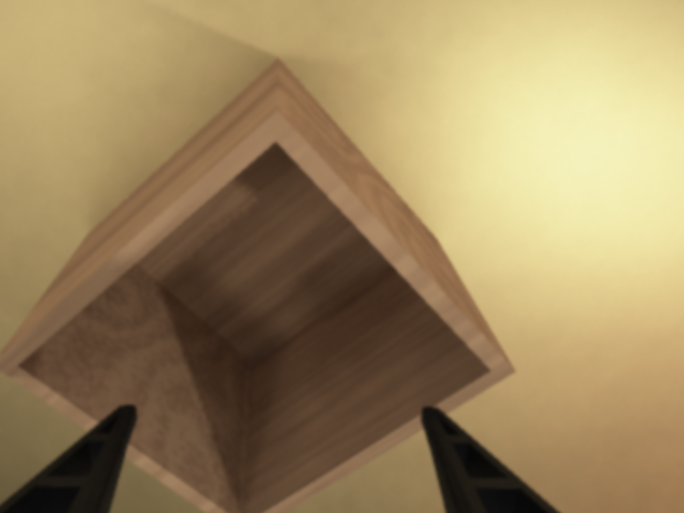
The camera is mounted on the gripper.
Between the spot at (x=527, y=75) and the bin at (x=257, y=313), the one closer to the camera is the spot at (x=527, y=75).
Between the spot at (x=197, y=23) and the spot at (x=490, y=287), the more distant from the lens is the spot at (x=490, y=287).
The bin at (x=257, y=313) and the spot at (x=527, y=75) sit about 149 millimetres from each other.
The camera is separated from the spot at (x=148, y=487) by 292 millimetres.
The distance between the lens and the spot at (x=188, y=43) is 181 millimetres.
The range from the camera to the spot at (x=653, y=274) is 254 millimetres.
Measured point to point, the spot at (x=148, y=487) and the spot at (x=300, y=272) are 162 millimetres apart.
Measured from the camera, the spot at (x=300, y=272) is 231 millimetres away.
